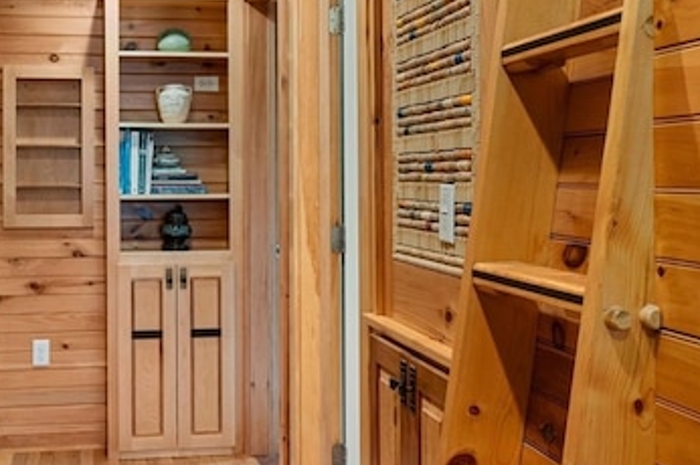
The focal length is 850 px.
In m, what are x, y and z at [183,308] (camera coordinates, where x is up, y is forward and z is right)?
(-0.36, 3.98, -0.79)

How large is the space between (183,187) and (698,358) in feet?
10.4

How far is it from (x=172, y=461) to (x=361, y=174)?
2208 millimetres

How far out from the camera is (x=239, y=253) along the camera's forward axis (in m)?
4.02

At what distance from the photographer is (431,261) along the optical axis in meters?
1.96

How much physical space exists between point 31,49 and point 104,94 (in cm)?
42

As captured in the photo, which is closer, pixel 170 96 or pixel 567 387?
pixel 567 387

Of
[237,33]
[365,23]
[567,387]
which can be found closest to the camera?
[567,387]

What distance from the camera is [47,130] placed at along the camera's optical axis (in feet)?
13.2

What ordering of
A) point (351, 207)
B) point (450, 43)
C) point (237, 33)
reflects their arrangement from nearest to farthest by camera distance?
point (450, 43) < point (351, 207) < point (237, 33)

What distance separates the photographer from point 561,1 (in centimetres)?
140

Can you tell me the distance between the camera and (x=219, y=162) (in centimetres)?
423

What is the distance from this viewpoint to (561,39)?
4.04ft

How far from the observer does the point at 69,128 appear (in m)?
4.04

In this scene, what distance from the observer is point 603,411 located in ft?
3.79

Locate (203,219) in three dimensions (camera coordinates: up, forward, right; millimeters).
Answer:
(65, 4195, -736)

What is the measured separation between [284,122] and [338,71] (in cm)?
33

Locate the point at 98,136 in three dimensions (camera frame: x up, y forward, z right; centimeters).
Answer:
(47, 404, -124)

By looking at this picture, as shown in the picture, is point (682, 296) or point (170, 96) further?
point (170, 96)

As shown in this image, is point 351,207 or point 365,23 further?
point 351,207

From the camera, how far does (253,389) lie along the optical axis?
4111mm

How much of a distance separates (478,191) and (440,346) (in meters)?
0.55

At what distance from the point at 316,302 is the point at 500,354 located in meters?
1.72
